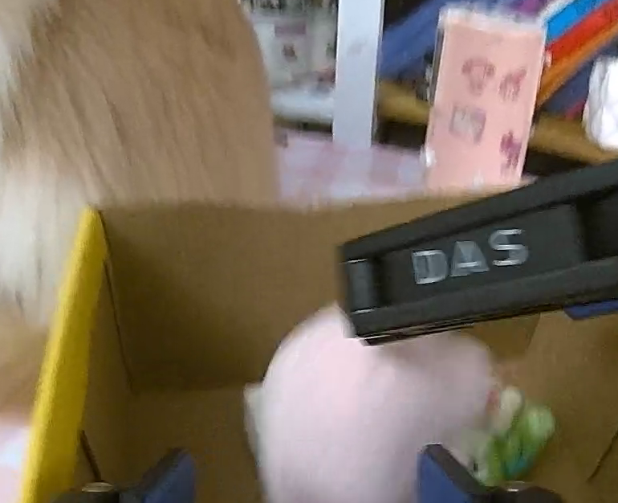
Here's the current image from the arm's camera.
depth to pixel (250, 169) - 321 millimetres.
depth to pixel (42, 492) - 137 millimetres.
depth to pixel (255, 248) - 270 millimetres.
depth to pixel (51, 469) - 147 millimetres.
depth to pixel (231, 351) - 302 millimetres.
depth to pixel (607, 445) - 252 millimetres.
